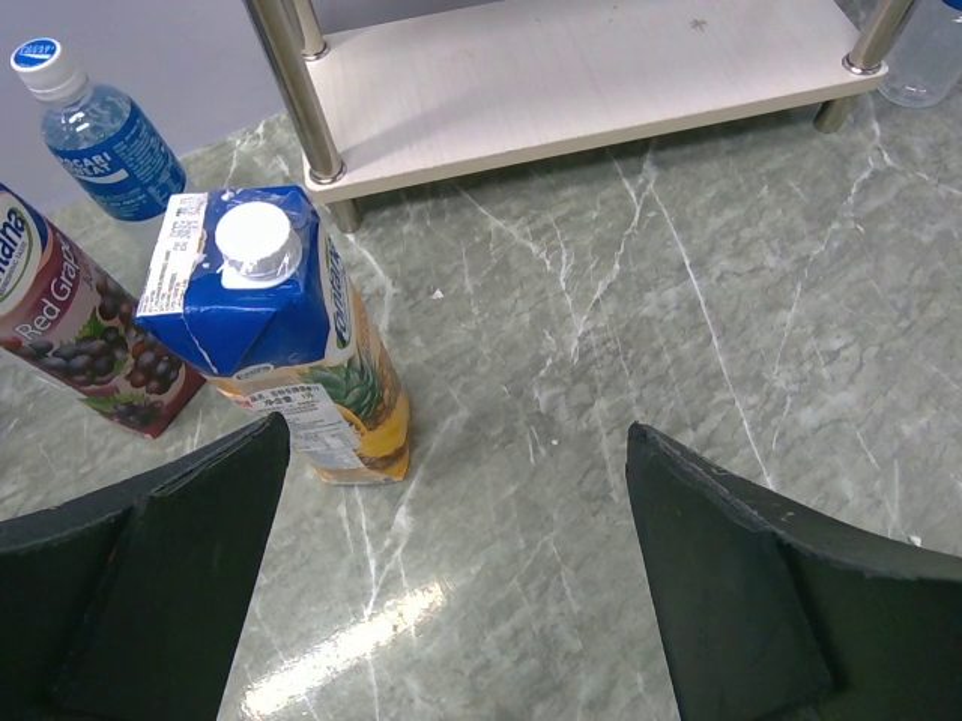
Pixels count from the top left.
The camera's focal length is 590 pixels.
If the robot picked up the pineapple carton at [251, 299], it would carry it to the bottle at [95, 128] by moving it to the left in the frame.
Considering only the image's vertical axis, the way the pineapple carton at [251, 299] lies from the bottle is down.
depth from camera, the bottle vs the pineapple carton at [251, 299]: farther
